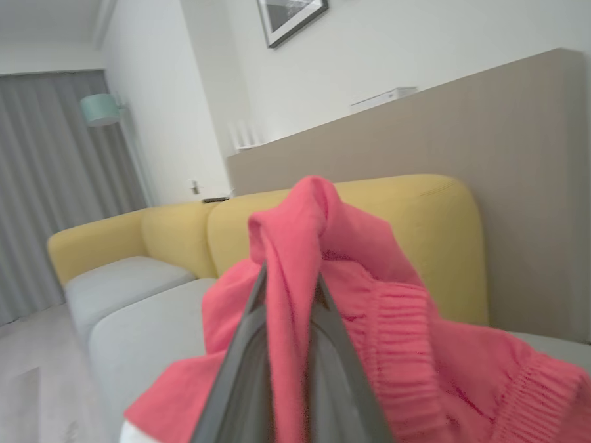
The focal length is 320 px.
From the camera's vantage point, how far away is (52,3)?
7.878ft

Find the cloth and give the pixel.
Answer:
(393, 327)

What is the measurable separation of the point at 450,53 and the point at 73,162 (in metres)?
3.226

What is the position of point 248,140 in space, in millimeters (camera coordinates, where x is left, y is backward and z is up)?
(272, -1872, 470)

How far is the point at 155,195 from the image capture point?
9.959 feet

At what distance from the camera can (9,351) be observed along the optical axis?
1.970 meters

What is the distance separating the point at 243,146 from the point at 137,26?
50.47 inches

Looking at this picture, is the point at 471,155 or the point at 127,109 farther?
the point at 127,109

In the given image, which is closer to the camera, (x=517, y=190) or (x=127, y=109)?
(x=517, y=190)

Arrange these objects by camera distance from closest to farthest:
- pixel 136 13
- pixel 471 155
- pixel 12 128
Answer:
1. pixel 471 155
2. pixel 136 13
3. pixel 12 128

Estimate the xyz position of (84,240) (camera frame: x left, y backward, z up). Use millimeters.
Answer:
(1561, -2309, -140)

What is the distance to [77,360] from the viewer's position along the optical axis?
166.5 cm

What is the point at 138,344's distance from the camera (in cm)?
91.5

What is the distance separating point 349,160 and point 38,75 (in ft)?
10.536

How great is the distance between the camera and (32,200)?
108.37 inches

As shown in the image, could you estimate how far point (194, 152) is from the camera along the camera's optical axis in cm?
208.1

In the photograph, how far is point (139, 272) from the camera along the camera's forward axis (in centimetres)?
182.4

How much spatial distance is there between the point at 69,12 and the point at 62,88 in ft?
2.281
